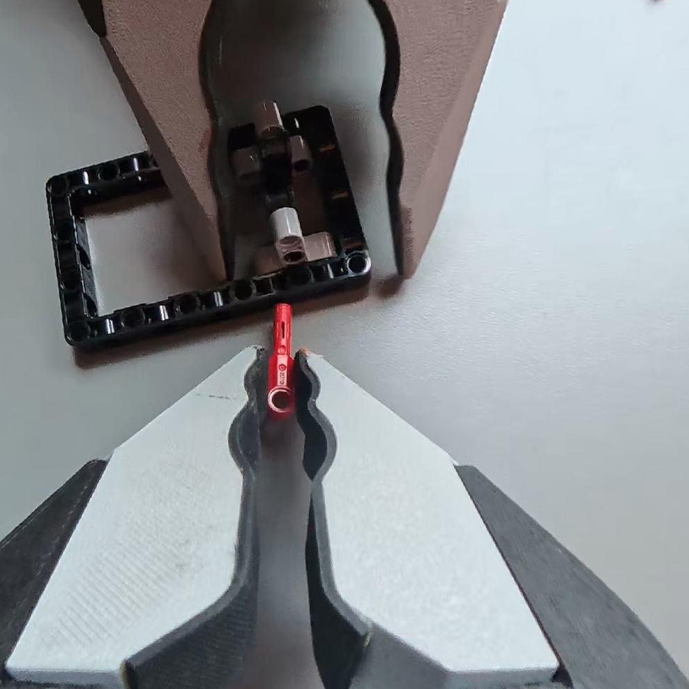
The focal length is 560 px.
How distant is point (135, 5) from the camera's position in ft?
0.394

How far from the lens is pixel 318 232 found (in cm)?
17.0

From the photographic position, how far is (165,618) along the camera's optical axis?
0.064 metres

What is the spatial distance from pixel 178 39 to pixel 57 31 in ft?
0.344

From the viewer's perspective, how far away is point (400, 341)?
160 mm

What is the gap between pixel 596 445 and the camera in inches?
5.93

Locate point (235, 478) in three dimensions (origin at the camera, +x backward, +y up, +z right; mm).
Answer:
(-88, -22, -18)

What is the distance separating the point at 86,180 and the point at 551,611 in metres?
0.165

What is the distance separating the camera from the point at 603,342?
160 millimetres

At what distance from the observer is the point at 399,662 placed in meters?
0.063

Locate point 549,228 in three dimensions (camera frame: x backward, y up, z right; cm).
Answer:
(-17.1, 3.1, 5.6)

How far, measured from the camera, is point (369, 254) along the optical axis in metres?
0.169

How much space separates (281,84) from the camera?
0.187 m

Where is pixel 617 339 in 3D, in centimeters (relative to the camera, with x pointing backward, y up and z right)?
(-16.0, -0.1, 7.1)
